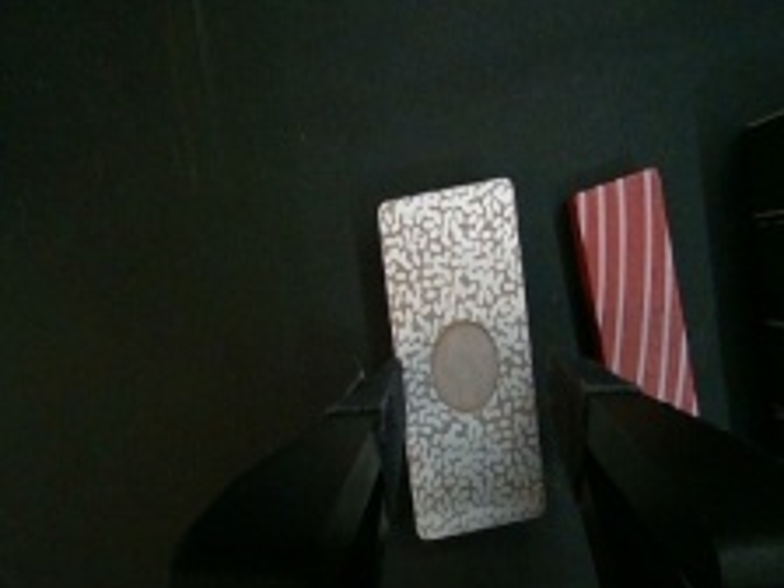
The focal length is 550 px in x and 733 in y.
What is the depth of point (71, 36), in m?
0.16
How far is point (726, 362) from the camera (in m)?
0.17
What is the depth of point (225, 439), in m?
0.17
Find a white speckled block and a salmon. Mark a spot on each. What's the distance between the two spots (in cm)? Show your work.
White speckled block: at (474, 365), depth: about 15.0 cm
Salmon: at (635, 295), depth: about 15.9 cm
Gap in the image plane: about 4.9 cm
Depth gap = 15.9 - 15.0 = 0.9 cm
Total distance = sqrt(gap in the image plane^2 + depth gap^2) = sqrt(4.9^2 + 0.9^2) = 5.0 cm
